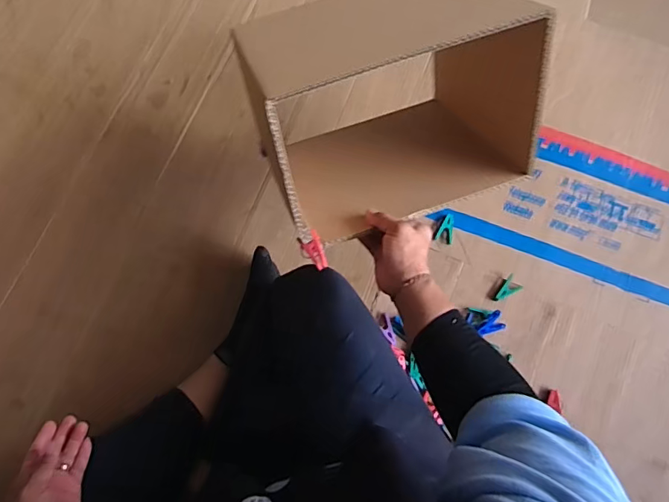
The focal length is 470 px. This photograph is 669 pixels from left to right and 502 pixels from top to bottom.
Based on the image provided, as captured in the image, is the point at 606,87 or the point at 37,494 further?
the point at 606,87

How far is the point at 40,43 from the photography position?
2.958 ft

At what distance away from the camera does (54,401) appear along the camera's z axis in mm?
715

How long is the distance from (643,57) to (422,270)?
0.737 meters

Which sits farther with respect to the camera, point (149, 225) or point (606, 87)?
point (606, 87)

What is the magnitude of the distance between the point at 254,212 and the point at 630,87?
0.724 m

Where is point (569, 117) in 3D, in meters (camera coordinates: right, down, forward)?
(0.423, -0.240, 0.876)

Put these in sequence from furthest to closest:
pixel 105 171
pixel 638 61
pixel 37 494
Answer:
pixel 638 61, pixel 105 171, pixel 37 494

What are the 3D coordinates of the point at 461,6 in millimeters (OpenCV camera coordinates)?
(161, -313, 615)

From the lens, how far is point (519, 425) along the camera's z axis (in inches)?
15.13

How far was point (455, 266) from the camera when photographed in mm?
803

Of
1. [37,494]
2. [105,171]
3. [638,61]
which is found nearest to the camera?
[37,494]

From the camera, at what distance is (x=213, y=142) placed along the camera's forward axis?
0.861 metres

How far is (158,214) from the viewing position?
0.816 metres

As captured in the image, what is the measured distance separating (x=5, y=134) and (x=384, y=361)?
0.789m

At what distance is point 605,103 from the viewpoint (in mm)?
883

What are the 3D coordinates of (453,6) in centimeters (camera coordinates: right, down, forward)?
(15.2, -31.4, 61.7)

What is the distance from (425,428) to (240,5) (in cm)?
84.6

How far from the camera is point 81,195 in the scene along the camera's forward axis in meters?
0.817

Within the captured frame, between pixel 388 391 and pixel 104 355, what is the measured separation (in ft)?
1.501

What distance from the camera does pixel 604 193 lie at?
851 mm

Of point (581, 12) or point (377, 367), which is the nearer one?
point (377, 367)

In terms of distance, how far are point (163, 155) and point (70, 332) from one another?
34.0cm
